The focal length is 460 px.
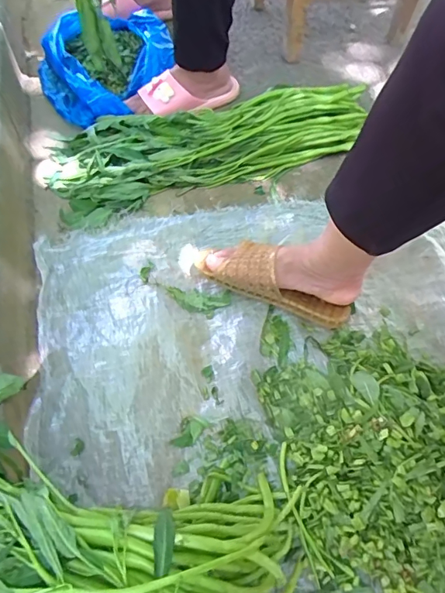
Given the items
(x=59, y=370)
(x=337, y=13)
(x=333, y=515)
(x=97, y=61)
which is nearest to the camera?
(x=333, y=515)

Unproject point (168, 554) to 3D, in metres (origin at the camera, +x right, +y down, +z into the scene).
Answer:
(-0.046, 0.220, 0.388)

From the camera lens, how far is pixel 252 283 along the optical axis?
0.637 metres

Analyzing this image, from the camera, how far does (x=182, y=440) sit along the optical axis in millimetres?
558

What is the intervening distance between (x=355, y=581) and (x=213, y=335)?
329 millimetres

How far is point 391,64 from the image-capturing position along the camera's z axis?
988 millimetres

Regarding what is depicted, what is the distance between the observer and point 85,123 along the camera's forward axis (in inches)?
33.29

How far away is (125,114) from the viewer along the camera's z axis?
2.734ft

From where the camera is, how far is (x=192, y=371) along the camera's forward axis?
0.594 meters

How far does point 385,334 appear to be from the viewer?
64.0cm

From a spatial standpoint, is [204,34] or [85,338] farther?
[204,34]

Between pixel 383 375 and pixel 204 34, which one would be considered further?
pixel 204 34

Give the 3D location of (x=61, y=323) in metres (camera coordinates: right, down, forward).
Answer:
(-0.225, 0.037, 0.638)

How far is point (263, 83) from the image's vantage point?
96.3cm

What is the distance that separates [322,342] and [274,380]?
9.0cm

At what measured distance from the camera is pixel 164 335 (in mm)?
601

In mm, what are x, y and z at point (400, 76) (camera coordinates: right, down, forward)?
(143, -178, 368)

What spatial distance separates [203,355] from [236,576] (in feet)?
0.880

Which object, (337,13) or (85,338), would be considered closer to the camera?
(85,338)

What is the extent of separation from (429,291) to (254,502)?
37.9 cm

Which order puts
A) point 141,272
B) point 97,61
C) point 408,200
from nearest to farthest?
point 408,200, point 141,272, point 97,61

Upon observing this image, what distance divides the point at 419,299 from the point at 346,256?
15.4 centimetres

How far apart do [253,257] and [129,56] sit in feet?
2.016
